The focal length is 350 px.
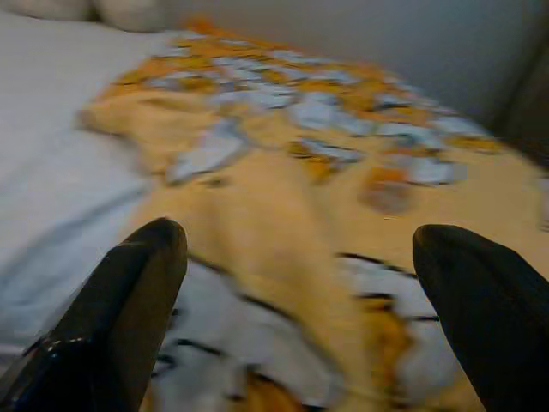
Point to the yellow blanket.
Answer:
(283,232)

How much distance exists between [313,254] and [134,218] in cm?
18.2

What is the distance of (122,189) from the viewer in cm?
38.7

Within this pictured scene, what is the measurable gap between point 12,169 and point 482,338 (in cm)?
48.7

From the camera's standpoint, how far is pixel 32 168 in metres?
0.409

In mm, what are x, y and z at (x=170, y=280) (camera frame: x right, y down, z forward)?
(-27, 20, 89)

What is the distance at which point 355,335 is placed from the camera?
302 millimetres

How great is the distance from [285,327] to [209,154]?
213mm

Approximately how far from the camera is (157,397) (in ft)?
1.073

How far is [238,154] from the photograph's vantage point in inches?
15.90

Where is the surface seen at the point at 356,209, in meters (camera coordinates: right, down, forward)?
(0.106, 0.009, 0.442)

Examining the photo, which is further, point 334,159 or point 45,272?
point 334,159

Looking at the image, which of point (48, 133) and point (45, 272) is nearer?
point (45, 272)

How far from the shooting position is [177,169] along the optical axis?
0.398 meters

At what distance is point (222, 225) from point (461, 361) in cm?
27.4

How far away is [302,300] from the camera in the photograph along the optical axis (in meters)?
0.306

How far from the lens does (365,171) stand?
0.515 metres

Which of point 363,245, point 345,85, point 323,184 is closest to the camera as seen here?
point 363,245
